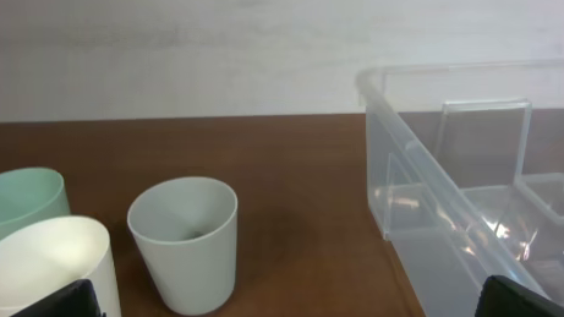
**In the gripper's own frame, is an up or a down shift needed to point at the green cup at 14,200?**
down

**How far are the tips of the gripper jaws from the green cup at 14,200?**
33.3 cm

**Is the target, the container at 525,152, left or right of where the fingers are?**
right

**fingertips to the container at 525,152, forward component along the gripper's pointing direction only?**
31.1 cm

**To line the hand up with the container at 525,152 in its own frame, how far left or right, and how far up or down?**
right: 24.7 cm, then down: 10.7 cm

